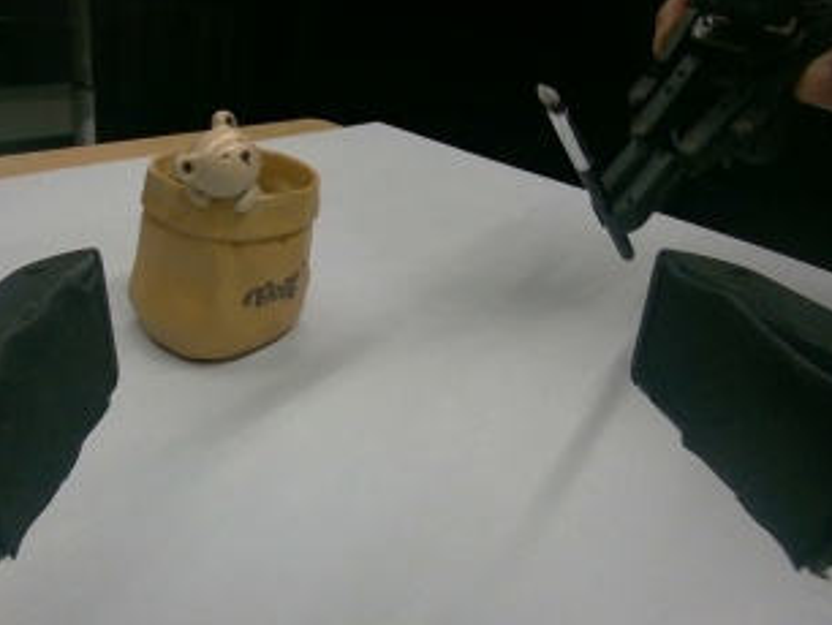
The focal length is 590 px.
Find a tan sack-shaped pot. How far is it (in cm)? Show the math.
Position in the image: (218, 292)
Endpoints: (139, 244), (307, 263)
Size in pixels = sqrt((307 - 139)^2 + (263 - 244)^2) = 169 px
Physical size: about 7.4 cm
Depth = focal length * physical size / size in pixels = 590 * 7.4 / 169 = 25.8 cm
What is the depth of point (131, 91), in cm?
230.3
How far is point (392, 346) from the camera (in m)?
0.304
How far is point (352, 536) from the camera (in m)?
0.197
